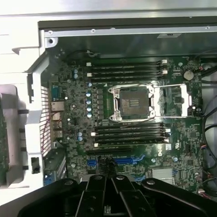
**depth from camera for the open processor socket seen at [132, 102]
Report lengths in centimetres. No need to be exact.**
36

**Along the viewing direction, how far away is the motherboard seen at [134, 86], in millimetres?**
361

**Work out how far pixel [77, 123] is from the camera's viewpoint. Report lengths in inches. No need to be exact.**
14

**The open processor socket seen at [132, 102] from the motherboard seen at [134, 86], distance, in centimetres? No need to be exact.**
3

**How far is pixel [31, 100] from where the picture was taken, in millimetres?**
217

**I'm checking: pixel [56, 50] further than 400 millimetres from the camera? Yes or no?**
No.

